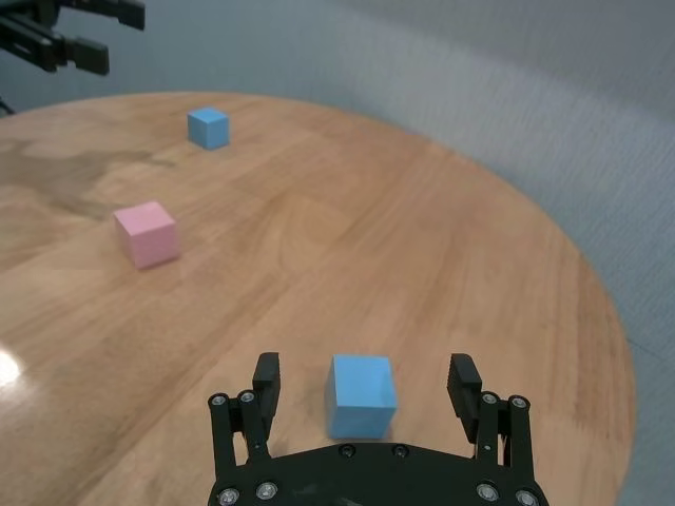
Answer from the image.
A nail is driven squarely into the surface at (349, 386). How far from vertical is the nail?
about 1 deg

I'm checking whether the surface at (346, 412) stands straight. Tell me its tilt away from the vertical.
about 3 deg

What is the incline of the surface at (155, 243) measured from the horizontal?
about 88 deg

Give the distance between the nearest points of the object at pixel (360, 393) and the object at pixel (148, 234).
about 14.5 centimetres

